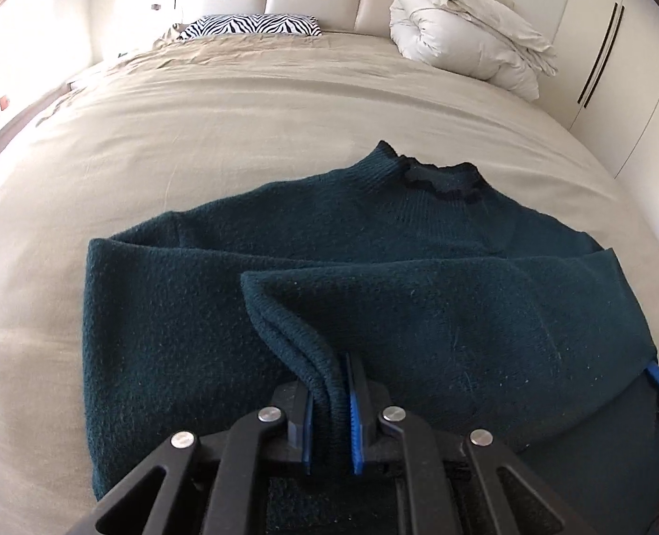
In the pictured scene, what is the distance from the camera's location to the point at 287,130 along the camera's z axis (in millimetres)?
270

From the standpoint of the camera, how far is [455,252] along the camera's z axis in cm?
18.5

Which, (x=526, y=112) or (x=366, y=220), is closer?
(x=366, y=220)

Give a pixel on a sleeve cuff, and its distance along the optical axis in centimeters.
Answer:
(282, 317), 12.2 centimeters

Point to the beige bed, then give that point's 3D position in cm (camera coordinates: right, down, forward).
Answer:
(189, 139), at (-13.8, -12.8, 23.9)

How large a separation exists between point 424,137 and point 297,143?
17.2 centimetres

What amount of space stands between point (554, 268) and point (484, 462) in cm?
21.3

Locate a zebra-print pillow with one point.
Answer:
(249, 24)

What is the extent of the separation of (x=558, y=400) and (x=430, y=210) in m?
0.164

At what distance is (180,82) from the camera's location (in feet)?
1.235

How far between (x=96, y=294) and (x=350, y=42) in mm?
1294

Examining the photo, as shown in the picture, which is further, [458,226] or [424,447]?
[458,226]

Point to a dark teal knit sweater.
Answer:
(376, 260)

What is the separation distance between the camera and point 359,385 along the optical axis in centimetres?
9.5

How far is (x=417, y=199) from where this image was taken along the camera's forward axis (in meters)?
0.207

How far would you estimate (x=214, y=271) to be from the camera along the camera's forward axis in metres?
0.135

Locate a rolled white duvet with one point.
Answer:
(464, 36)

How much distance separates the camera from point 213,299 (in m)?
0.130

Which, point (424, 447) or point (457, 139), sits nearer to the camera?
point (424, 447)

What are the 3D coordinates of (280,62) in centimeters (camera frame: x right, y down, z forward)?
(-11.0, -46.8, 52.4)

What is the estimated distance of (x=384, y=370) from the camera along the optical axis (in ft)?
0.406

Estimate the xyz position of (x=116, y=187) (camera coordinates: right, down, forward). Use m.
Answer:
(-0.177, -0.069, 0.183)
